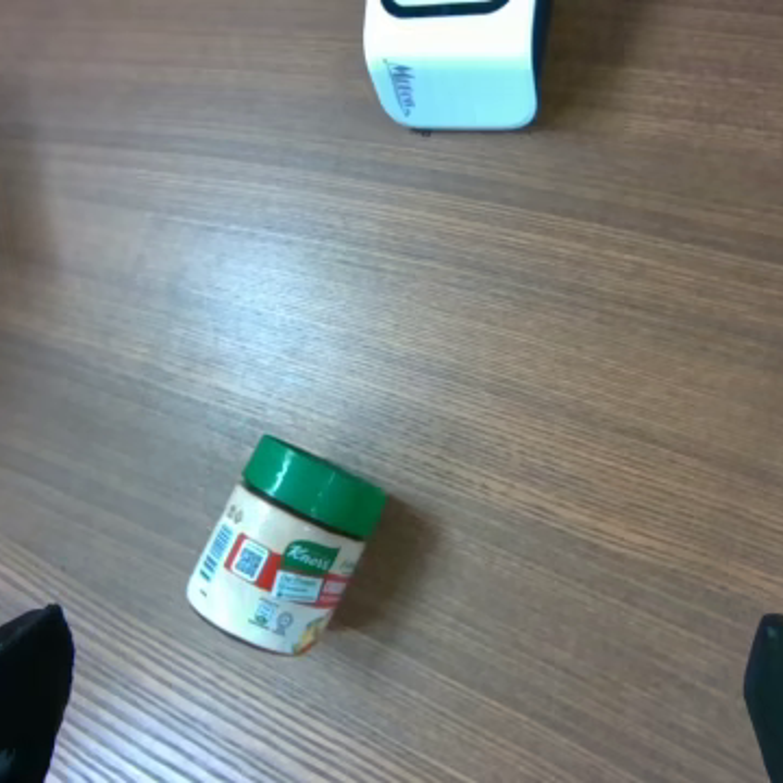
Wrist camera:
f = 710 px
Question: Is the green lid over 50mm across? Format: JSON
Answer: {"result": false}

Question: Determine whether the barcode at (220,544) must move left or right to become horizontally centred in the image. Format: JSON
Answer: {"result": "right"}

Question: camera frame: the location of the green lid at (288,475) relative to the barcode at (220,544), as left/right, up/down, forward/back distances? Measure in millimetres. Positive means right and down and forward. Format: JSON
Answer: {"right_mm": 30, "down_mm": -31, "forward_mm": -4}

